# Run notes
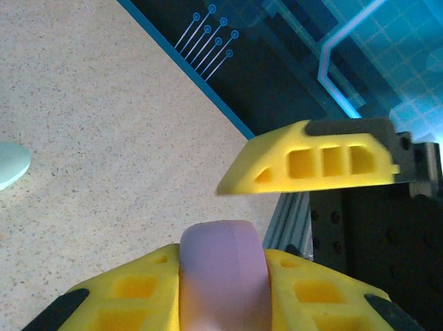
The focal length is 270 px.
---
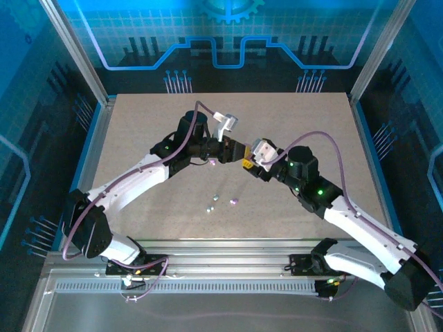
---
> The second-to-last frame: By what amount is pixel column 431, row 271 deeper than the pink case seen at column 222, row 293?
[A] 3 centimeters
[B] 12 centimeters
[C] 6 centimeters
[A] 3 centimeters
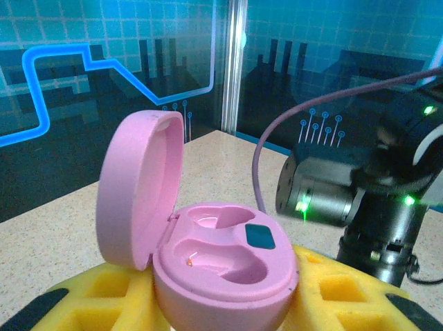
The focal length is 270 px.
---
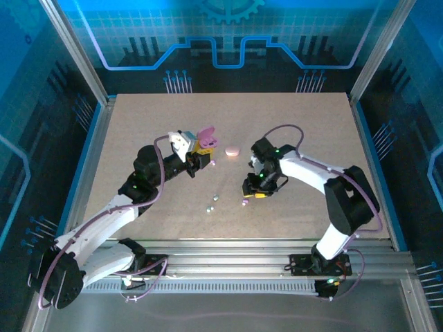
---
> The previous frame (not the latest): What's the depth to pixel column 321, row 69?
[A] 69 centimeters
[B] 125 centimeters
[A] 69 centimeters
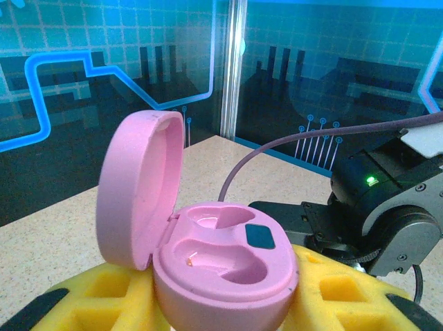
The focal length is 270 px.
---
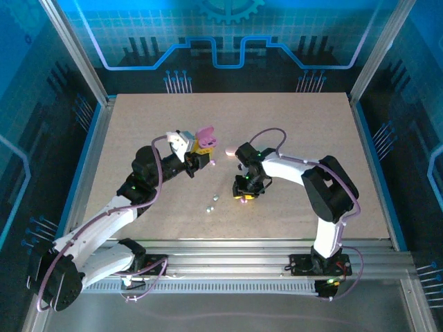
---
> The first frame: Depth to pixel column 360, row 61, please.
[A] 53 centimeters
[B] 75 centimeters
[A] 53 centimeters
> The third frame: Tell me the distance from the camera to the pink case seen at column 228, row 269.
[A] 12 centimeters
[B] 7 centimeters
[B] 7 centimeters
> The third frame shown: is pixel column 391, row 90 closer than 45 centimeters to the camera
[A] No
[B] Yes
[A] No
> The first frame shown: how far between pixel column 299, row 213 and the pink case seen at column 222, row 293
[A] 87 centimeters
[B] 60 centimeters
[B] 60 centimeters
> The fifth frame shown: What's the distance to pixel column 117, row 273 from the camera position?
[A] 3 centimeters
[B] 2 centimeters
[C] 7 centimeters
[C] 7 centimeters
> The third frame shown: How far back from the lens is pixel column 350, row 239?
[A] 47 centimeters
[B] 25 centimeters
[B] 25 centimeters
